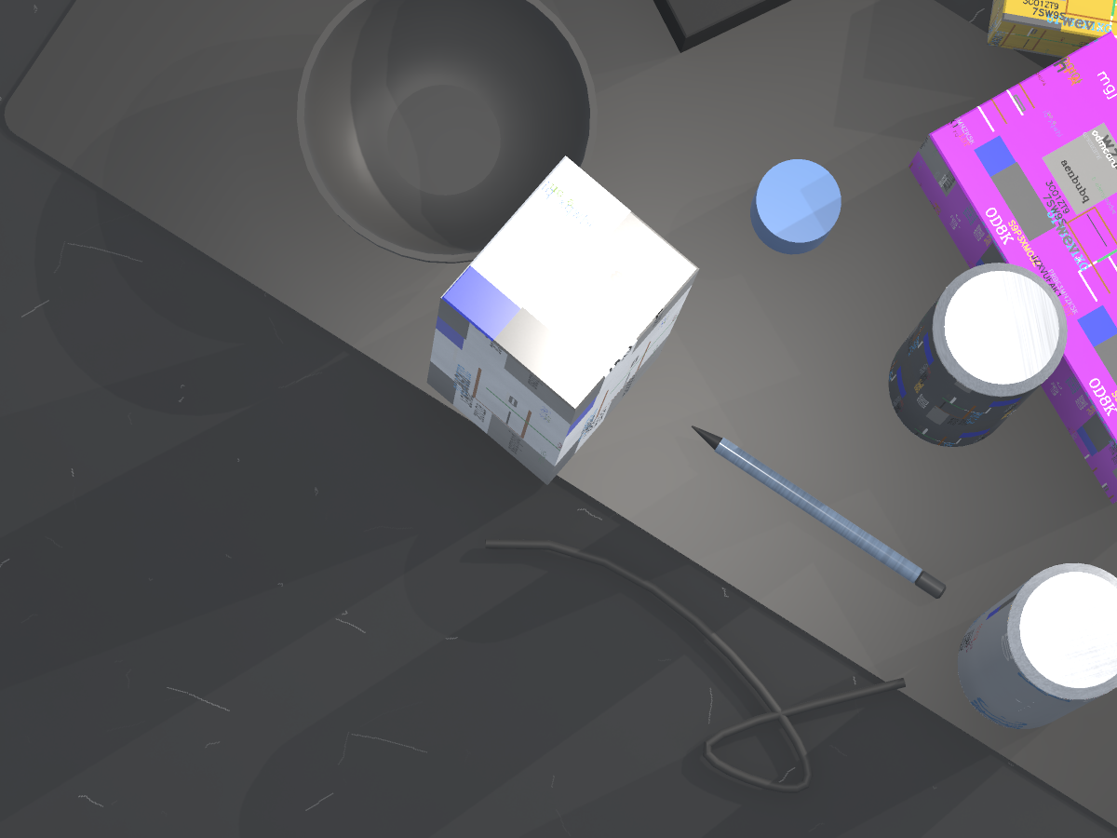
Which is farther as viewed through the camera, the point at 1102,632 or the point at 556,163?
the point at 556,163

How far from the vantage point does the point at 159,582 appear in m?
1.718

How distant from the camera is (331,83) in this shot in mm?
1730

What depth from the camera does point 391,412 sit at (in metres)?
1.736

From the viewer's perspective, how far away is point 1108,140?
170.9 centimetres

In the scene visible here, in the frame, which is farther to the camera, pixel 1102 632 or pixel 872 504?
pixel 872 504

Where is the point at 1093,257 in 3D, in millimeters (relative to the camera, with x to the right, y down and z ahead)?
(219, -66, 1700)

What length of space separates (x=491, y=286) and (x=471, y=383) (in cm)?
11.0

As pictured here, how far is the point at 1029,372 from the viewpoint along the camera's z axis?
63.60 inches

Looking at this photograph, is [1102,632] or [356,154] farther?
[356,154]

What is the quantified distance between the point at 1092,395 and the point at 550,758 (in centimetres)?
26.8

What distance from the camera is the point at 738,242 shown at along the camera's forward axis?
5.756ft

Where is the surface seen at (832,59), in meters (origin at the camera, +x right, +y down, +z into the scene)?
(0.117, -0.153, 1.770)

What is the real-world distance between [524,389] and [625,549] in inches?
6.45

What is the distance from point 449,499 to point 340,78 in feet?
0.595

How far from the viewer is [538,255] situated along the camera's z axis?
1.559m

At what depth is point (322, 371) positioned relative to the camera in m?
1.737

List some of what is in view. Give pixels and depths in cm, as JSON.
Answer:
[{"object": "pen", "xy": [824, 514], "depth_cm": 173.0}]
